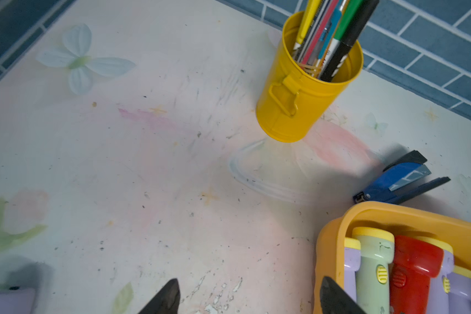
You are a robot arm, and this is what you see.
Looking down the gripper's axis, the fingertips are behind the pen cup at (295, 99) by 156 mm.
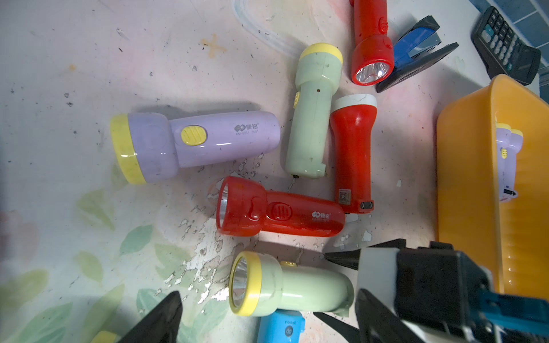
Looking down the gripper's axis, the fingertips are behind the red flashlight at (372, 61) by 192 mm.
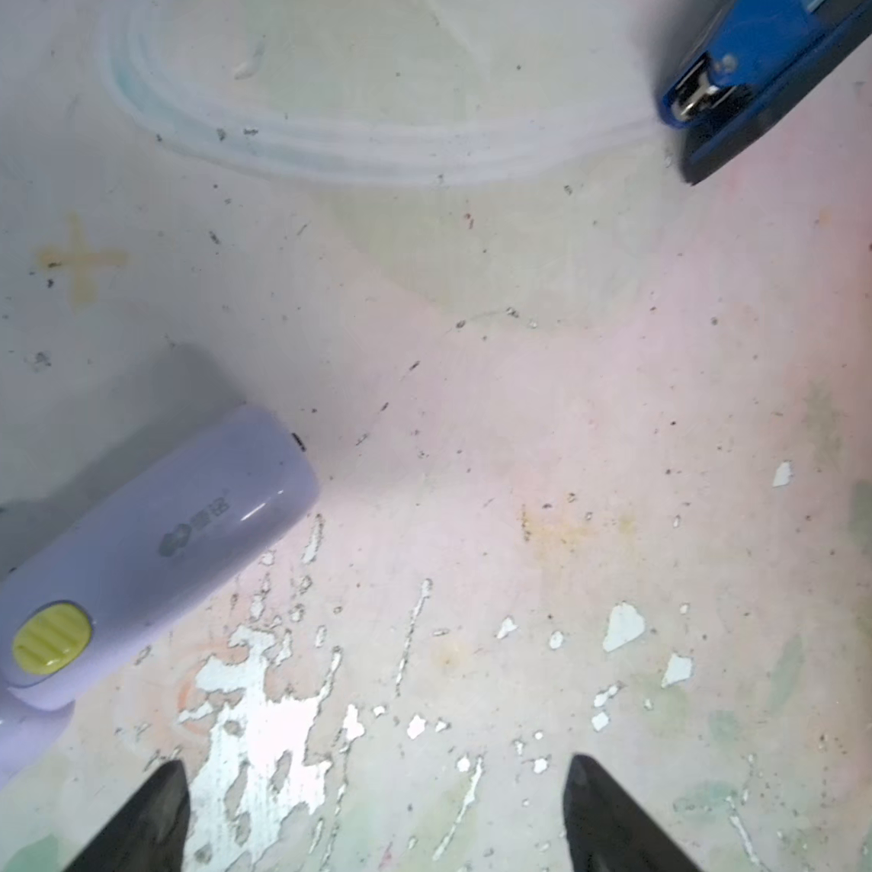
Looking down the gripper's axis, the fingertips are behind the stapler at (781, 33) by 156 mm.
